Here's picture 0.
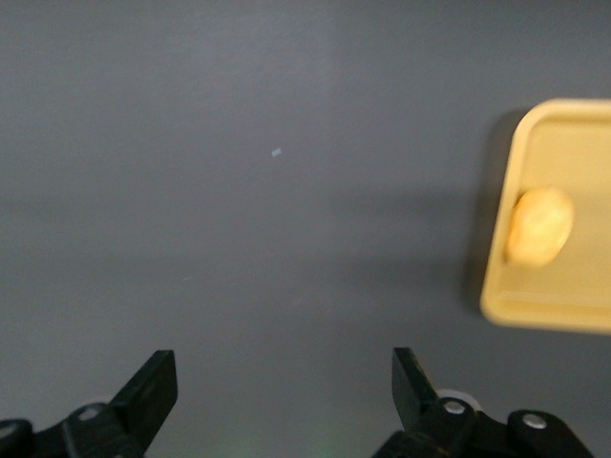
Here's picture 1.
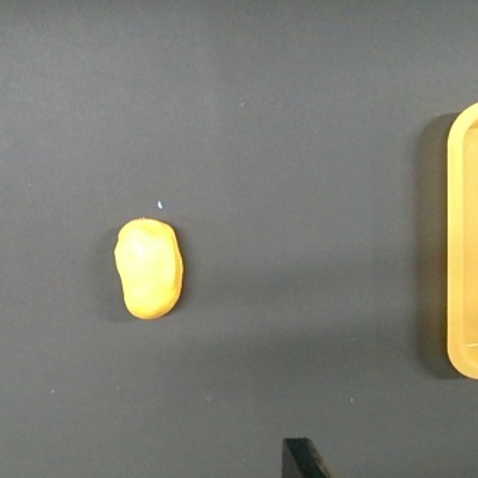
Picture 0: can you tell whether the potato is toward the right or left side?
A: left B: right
B
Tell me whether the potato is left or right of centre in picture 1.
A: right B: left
B
